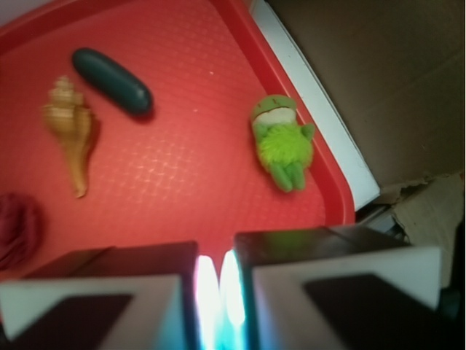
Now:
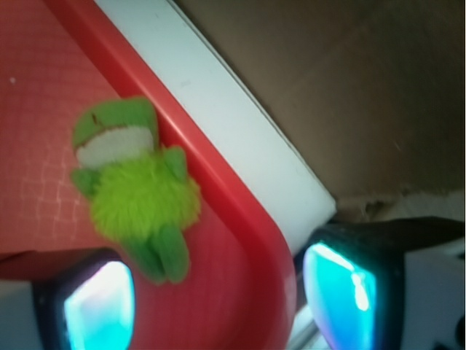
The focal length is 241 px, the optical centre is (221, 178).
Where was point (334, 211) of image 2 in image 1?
[378, 194]
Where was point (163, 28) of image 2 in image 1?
[293, 64]
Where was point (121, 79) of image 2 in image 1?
[274, 87]
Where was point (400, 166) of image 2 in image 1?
[424, 160]
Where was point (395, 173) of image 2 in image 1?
[420, 165]
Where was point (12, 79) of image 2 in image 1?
[210, 71]
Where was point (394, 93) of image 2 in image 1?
[423, 118]
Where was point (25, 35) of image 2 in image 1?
[219, 49]
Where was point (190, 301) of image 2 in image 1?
[287, 220]
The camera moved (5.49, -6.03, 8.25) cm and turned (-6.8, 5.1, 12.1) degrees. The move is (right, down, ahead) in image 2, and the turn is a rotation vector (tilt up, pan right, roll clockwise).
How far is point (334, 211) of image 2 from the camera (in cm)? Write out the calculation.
Same point in image 1: (378, 194)
Lens distortion: too large to triangulate
Depth ≈ 14.7 cm
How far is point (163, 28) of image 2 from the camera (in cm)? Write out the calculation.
Same point in image 1: (293, 64)
Lens distortion: too large to triangulate
Depth ≈ 13.1 cm
